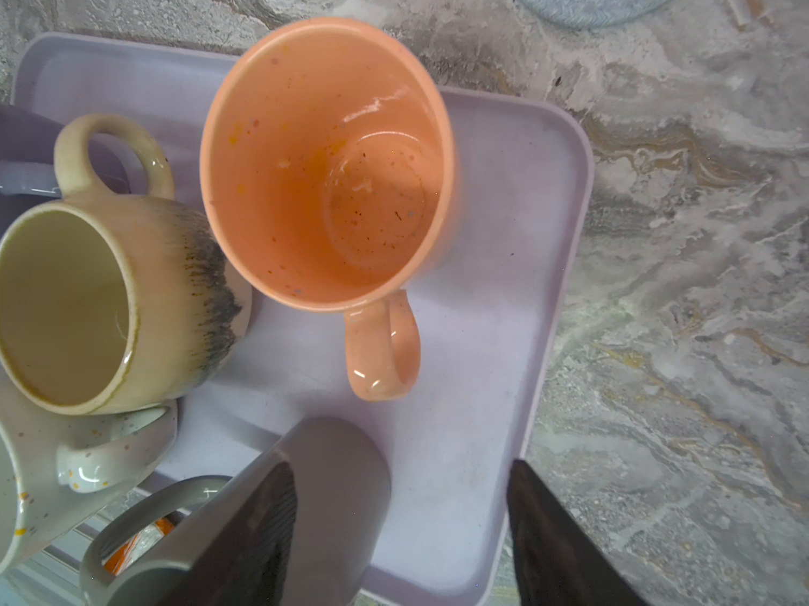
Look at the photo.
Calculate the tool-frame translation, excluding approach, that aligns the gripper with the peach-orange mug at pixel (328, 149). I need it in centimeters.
left 3.7 / up 5.8
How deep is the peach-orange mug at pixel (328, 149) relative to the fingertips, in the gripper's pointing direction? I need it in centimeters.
13.9
